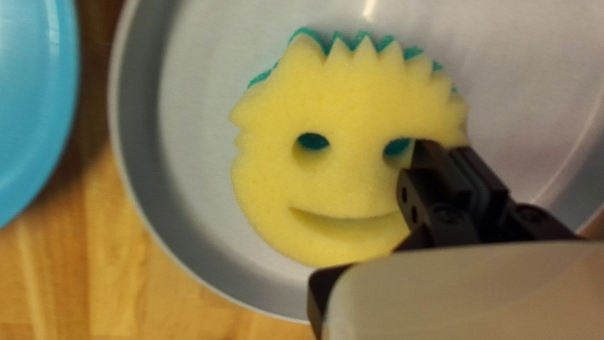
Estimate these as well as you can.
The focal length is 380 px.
- Does the spot at (479,314) fall at a range of less than 10 cm from the camera?
- Yep
- From where this photo was taken, how far away is the spot at (467,73)? A rough figure will do. Reply in plain English.
- From the viewpoint of this photo, the spot at (467,73) is 19 cm away.
- Less than 30 cm between the lens and the spot at (434,23)?
- Yep
- Report the point-to-point distance between the spot at (434,23) and the spot at (419,319). A rough figure will do. Reply in plain English.
- The estimated distance from the spot at (419,319) to the spot at (434,23) is 15 cm.
